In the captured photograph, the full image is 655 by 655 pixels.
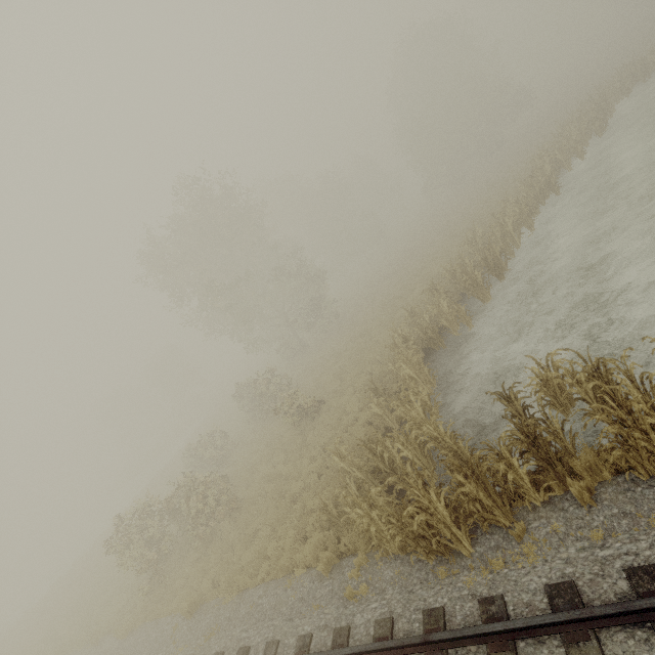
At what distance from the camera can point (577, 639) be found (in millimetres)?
4090

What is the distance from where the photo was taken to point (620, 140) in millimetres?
18609

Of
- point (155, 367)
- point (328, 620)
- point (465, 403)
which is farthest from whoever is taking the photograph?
point (155, 367)

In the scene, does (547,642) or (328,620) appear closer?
(547,642)

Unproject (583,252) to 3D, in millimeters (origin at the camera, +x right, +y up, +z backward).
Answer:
(9742, 2859, -12445)

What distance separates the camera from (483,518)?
6.21 meters

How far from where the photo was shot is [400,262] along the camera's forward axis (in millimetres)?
32312

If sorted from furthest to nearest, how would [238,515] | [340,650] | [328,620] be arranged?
1. [238,515]
2. [328,620]
3. [340,650]

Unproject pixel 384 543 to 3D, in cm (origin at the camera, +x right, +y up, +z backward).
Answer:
(125, -477, -722)

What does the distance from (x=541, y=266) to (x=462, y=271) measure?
318 centimetres

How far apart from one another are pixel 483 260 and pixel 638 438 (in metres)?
11.1

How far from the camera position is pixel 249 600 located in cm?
926

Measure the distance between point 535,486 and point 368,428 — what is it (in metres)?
6.12

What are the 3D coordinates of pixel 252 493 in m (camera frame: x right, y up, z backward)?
(-3.32, -7.35, -14.47)

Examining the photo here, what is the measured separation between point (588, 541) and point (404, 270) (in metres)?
24.4

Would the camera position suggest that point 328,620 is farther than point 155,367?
No

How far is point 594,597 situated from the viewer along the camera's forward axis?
4.33m

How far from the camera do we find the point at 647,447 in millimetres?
4930

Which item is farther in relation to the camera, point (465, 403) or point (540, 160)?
point (540, 160)

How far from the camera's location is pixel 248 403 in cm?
2436

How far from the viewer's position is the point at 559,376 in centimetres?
697
